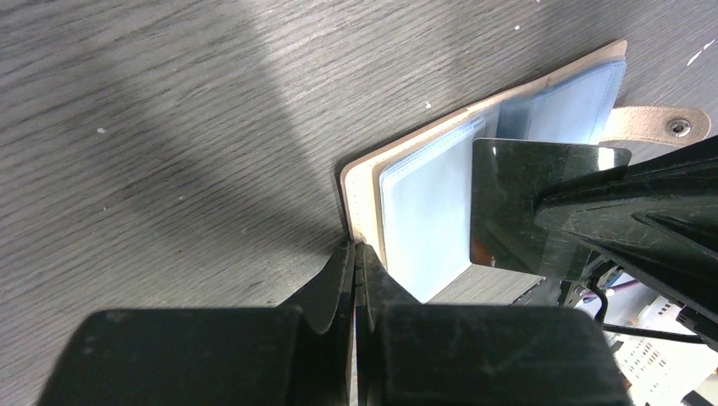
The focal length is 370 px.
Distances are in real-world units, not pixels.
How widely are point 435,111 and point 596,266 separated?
31.2 cm

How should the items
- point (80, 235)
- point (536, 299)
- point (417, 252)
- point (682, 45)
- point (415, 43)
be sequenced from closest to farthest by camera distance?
point (80, 235), point (415, 43), point (417, 252), point (682, 45), point (536, 299)

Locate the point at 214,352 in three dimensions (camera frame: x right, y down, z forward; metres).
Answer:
(-0.013, 0.013, 0.032)

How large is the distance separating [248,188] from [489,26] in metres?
0.100

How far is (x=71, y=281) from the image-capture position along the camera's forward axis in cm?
9.9

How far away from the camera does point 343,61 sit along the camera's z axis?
0.348 feet

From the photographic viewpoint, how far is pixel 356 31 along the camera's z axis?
10.3 cm

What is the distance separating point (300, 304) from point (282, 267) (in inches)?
2.21

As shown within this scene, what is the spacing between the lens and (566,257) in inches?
6.62

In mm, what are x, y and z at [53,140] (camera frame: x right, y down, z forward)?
(-67, -14, 80)

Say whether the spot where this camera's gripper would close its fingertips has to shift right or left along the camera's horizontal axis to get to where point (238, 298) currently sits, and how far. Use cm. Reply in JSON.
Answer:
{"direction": "left", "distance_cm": 4.1}

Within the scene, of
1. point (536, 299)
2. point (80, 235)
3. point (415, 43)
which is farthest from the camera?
point (536, 299)

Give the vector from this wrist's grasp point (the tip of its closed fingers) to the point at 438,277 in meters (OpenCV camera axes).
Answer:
(0.045, 0.021, 0.045)

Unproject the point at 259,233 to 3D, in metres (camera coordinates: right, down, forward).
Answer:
(-0.034, 0.010, 0.124)

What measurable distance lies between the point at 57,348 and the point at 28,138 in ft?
0.218

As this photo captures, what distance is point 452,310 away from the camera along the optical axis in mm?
34

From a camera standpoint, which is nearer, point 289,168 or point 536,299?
point 289,168

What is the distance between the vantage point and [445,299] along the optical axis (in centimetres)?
22.8

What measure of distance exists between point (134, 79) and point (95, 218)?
0.124 ft

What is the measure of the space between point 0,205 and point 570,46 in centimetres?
20.1

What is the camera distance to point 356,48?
106mm

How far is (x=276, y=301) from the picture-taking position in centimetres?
14.7

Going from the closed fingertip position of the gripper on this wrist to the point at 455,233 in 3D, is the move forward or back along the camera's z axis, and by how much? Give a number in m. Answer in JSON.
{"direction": "forward", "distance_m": 0.031}

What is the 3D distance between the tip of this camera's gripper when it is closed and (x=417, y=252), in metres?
0.038

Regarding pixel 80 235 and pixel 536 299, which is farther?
pixel 536 299

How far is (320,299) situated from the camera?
0.087m

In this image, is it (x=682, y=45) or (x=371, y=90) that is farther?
(x=682, y=45)
